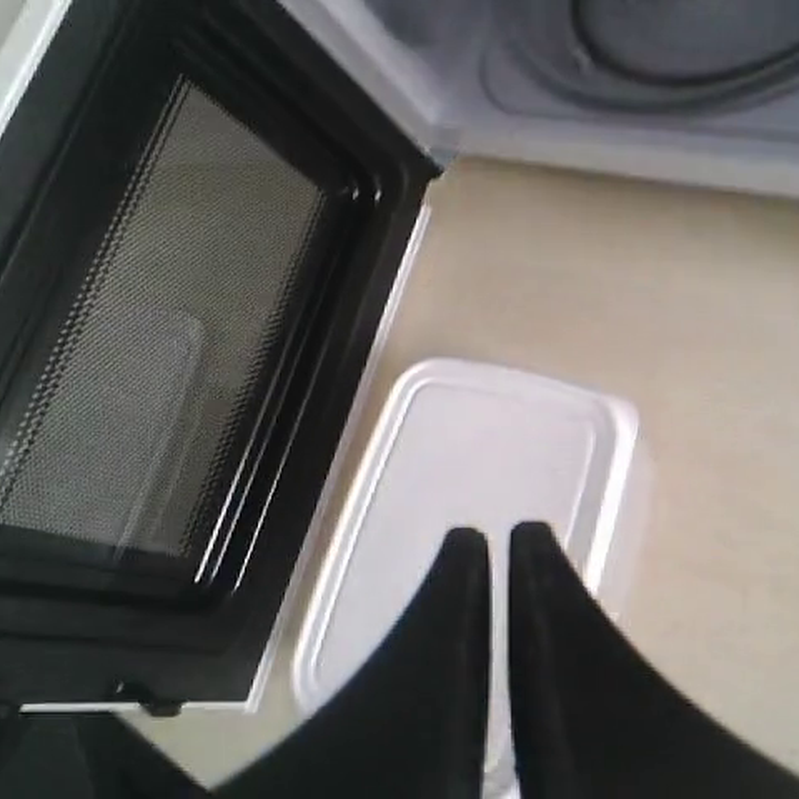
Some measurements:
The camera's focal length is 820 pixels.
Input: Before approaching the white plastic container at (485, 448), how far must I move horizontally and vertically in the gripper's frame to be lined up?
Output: Left 0.1 centimeters, down 10.1 centimeters.
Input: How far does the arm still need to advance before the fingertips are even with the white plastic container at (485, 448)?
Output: 24.8 centimeters.
